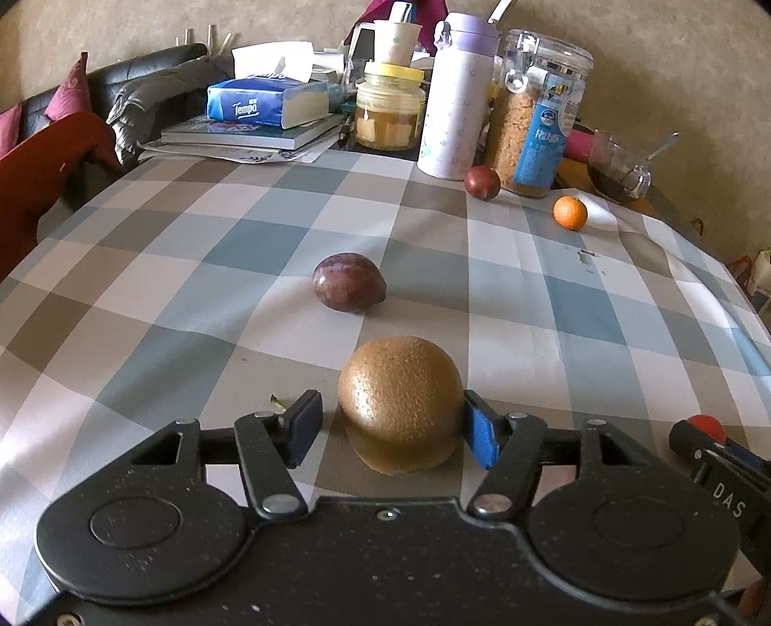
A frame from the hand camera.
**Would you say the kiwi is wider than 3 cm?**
Yes.

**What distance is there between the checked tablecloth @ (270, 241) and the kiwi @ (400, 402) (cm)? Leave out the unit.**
18.6

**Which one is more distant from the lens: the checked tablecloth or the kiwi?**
checked tablecloth

